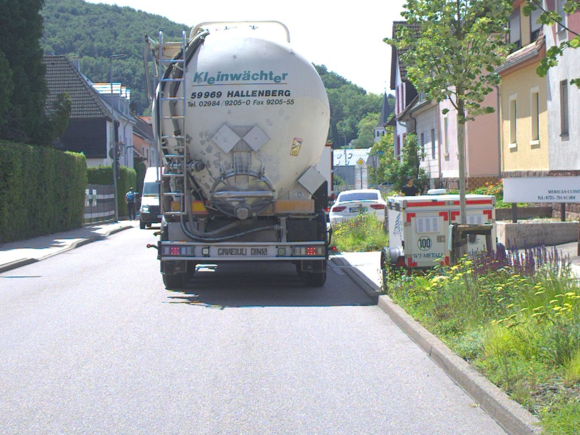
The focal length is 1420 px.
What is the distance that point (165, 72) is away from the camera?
19521 millimetres

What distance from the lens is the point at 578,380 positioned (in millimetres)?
9975

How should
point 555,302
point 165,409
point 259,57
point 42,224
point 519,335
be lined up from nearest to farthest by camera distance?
point 165,409 → point 519,335 → point 555,302 → point 259,57 → point 42,224

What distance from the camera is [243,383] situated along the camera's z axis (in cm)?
1124

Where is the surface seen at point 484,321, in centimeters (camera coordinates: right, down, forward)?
(179, 95, 1310)

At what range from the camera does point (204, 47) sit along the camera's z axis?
1941 cm

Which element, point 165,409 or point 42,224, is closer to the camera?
point 165,409

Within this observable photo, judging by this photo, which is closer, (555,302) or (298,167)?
(555,302)

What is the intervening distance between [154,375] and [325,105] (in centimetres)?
827

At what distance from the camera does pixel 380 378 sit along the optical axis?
11.7 m

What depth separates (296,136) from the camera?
19.2 m

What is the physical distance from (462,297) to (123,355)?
4287mm

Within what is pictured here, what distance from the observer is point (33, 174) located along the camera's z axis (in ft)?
132

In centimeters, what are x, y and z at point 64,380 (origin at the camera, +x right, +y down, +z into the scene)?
(-182, 131, 1145)

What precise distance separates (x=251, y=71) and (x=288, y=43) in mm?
707

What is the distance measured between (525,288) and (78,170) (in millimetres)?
37354

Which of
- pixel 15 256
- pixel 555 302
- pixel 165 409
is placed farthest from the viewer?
pixel 15 256

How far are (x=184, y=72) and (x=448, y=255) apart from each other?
14.3ft

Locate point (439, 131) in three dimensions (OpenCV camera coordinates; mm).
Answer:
(7261, -4162, 69060)

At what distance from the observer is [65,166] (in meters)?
46.1

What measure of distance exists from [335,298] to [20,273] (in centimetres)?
923

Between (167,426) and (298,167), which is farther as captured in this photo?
(298,167)

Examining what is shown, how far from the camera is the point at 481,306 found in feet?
44.3
